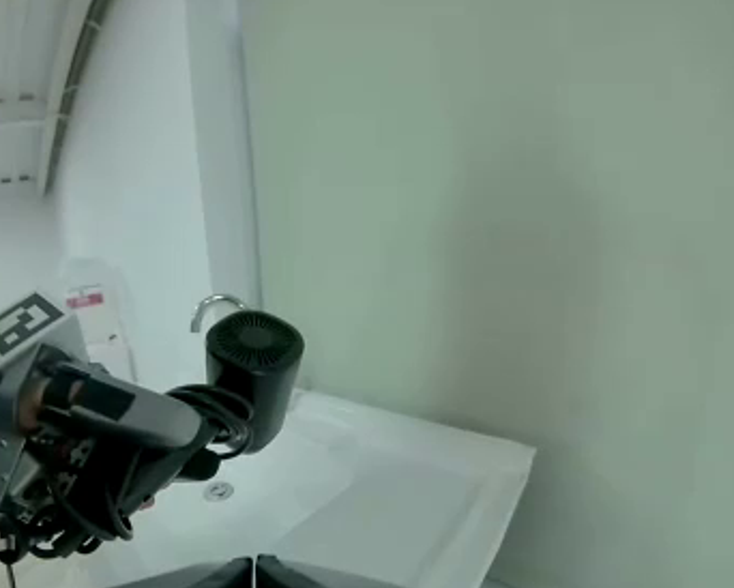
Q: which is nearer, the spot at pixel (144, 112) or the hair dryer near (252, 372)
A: The hair dryer near (252, 372) is closer to the camera.
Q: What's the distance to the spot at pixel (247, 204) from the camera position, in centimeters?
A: Maybe 87.9 centimeters.
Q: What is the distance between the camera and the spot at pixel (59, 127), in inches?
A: The camera is 75.3 inches from the spot at pixel (59, 127).
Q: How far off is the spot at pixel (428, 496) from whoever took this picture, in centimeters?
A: Roughly 39.6 centimeters from the viewpoint.
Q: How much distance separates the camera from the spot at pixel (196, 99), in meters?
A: The depth is 0.766 meters.
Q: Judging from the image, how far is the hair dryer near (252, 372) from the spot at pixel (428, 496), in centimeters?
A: 34.4 centimeters
